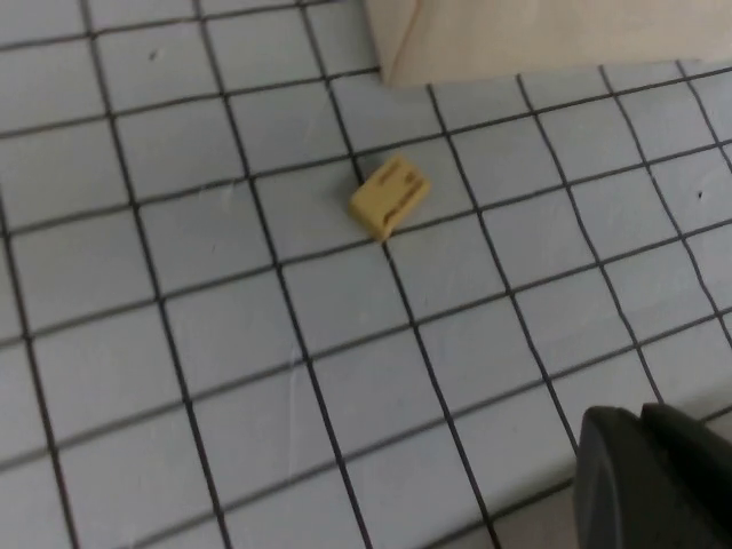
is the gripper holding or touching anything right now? it doesn't look like it's holding anything.
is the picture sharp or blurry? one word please blurry
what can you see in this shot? yellow block, pale box-like object, white grid surface, dark gripper part
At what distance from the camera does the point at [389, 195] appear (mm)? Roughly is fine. 316
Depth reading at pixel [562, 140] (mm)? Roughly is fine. 360
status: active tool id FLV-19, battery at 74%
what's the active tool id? it's FLV-19
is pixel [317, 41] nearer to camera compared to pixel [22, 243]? No
